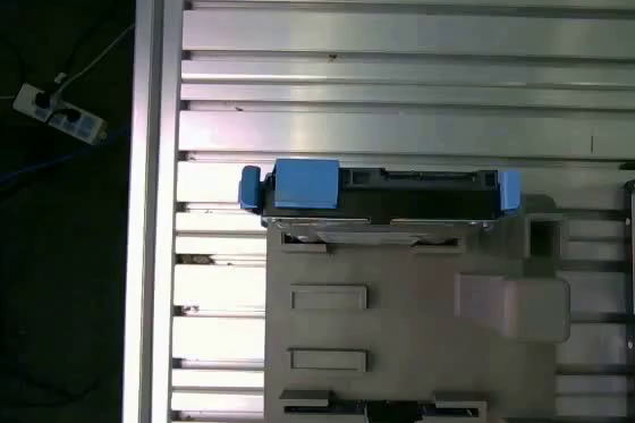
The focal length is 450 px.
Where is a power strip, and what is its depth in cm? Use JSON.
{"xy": [50, 108], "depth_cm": 114.4}
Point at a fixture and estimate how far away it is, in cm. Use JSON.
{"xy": [397, 337], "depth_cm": 33.3}
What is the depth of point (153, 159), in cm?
34.9
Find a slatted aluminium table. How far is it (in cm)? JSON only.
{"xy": [340, 75], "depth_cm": 35.0}
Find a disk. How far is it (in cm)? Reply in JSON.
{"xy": [384, 200], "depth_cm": 19.0}
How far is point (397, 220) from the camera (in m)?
0.191
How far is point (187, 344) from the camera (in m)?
0.342
